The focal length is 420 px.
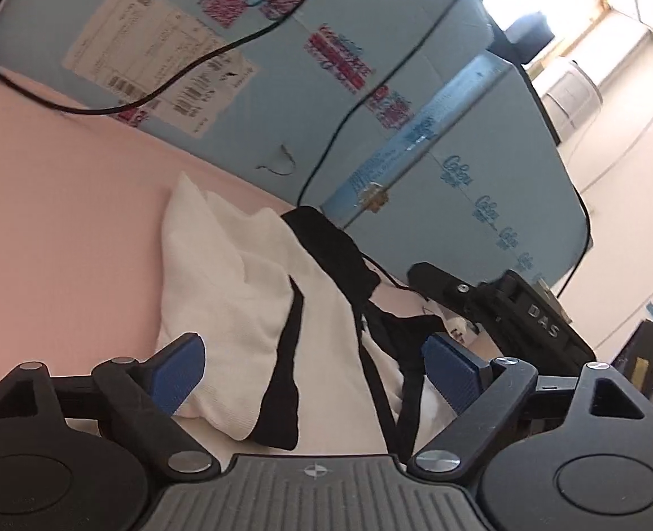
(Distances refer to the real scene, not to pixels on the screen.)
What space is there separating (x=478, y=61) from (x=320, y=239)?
10.79 inches

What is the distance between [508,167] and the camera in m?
0.48

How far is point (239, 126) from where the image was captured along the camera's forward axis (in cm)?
32.4

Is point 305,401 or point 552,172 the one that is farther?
point 552,172

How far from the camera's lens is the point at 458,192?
0.48 m

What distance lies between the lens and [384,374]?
0.31 meters

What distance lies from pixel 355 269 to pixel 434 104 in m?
0.22

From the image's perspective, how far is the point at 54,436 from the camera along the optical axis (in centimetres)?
6.3

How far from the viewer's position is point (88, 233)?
18.2 cm

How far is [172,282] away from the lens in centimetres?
19.8

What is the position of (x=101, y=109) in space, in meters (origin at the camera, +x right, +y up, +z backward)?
(-0.145, 0.099, -0.230)

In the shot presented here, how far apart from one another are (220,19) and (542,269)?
0.64 metres

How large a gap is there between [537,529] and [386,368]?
0.892 ft

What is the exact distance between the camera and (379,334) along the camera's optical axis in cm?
36.7

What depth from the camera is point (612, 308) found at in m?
1.75

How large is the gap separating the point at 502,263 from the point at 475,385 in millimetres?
560

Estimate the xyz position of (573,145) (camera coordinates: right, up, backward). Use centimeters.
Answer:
(135.8, 63.1, -195.8)

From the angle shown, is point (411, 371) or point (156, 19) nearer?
point (156, 19)

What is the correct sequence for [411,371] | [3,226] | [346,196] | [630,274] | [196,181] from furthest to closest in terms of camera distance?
[630,274], [346,196], [411,371], [196,181], [3,226]

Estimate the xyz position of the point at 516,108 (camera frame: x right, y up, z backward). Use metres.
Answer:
(0.219, 0.176, -0.425)

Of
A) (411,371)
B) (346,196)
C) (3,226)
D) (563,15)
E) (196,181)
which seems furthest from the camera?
(563,15)

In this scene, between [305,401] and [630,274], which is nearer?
[305,401]

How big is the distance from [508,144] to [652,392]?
36.4 cm
